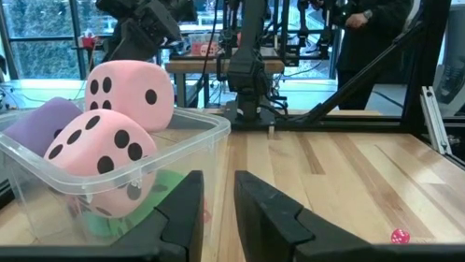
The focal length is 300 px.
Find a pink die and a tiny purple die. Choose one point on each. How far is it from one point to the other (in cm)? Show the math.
Pink die: at (129, 84), depth ≈ 31.7 cm
Tiny purple die: at (35, 130), depth ≈ 31.8 cm
Offset in the image plane ≈ 11.0 cm
Depth offset = 31.8 - 31.7 = 0.1 cm
Straight-line distance = sqrt(offset in the image plane^2 + depth offset^2) = sqrt(11.0^2 + 0.1^2) = 11.0 cm
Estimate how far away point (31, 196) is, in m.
0.323
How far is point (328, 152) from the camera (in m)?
0.599
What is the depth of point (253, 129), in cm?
72.1
